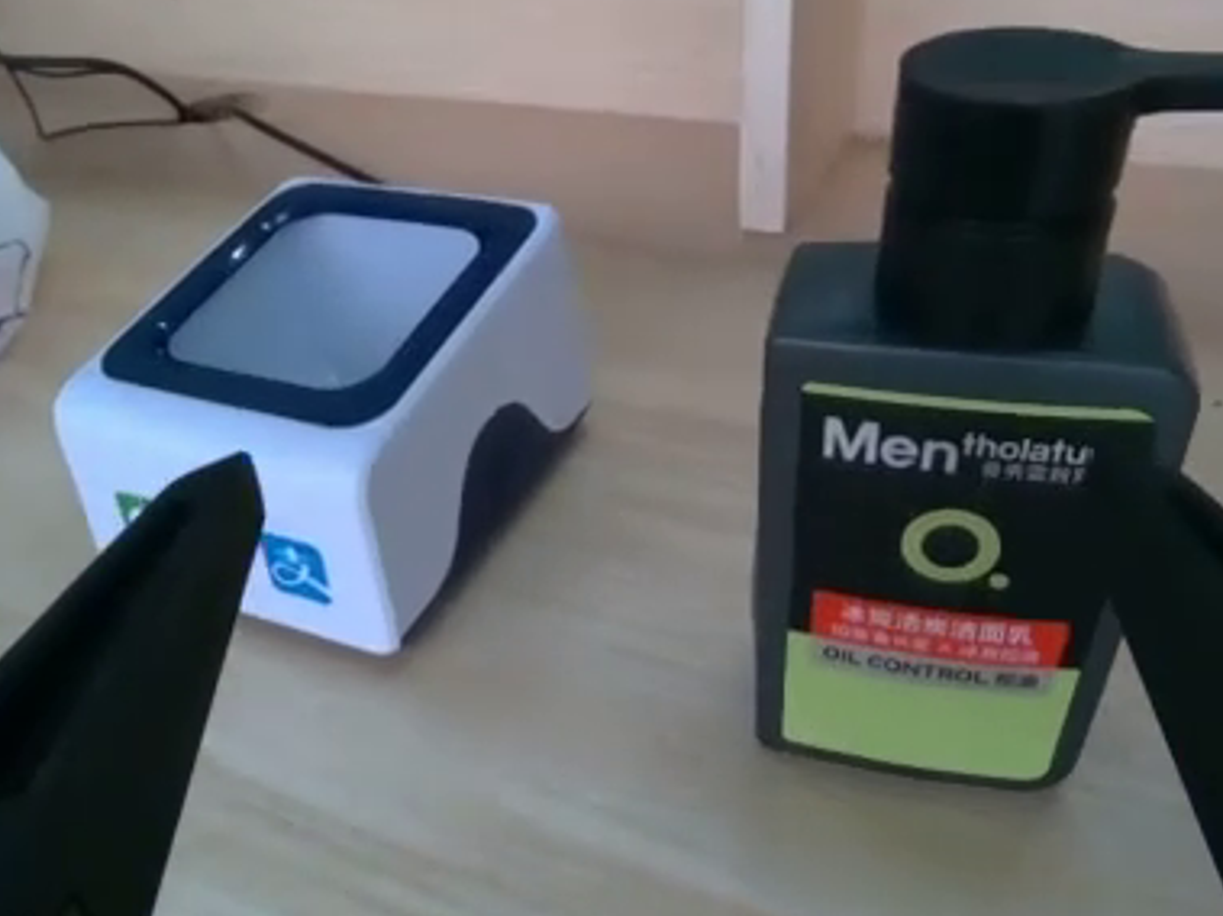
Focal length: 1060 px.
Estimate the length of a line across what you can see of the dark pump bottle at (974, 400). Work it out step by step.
Actual size ≈ 13.2 cm
Endpoints: (884, 766), (1066, 34)
Size in the image = √((1066 − 884)² + (766 − 34)²) = 754 px
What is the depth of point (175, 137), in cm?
54.2
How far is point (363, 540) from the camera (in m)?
0.226
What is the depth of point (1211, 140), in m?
0.406
